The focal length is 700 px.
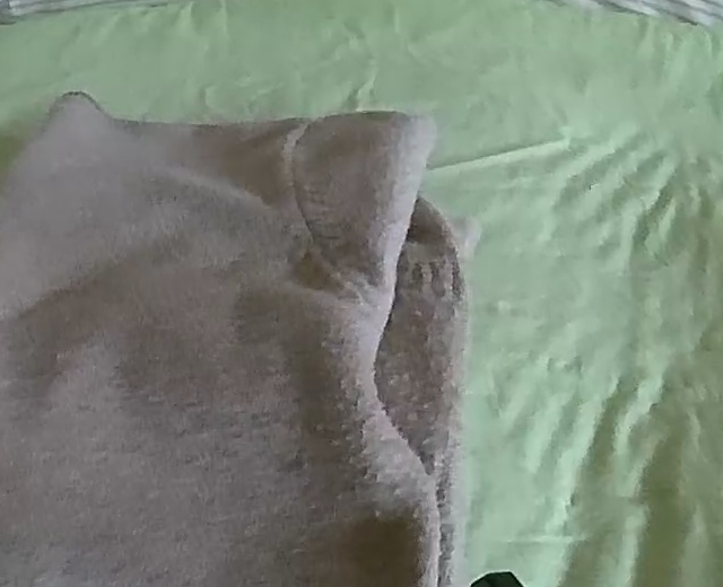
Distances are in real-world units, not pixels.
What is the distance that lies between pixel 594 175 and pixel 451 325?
0.192m

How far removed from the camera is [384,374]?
0.226 meters

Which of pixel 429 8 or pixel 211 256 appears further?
pixel 429 8

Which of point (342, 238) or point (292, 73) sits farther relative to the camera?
point (292, 73)

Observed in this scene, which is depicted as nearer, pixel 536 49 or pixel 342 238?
pixel 342 238

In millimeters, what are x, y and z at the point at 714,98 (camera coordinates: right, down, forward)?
(237, -130, 405)

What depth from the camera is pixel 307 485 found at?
0.631ft

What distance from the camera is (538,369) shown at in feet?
0.964

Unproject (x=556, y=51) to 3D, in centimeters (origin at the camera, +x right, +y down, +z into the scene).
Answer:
(13.4, -15.9, 43.2)

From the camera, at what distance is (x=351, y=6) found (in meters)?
0.473

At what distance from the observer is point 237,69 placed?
46.0 centimetres

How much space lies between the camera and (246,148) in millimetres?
327

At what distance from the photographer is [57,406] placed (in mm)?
221

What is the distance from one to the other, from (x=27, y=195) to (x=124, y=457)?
0.155 meters

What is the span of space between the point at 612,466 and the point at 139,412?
0.593ft

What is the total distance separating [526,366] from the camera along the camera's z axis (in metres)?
0.296

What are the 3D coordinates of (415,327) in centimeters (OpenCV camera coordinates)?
(1.8, 1.1, 23.8)

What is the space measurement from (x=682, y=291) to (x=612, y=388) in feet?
0.248

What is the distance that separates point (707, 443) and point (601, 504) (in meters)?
0.057

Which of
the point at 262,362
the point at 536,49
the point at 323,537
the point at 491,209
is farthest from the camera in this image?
the point at 536,49

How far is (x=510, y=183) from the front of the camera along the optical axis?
0.377m

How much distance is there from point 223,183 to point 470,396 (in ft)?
0.458

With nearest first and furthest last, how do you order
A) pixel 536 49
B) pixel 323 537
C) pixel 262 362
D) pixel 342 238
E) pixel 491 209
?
pixel 323 537, pixel 262 362, pixel 342 238, pixel 491 209, pixel 536 49
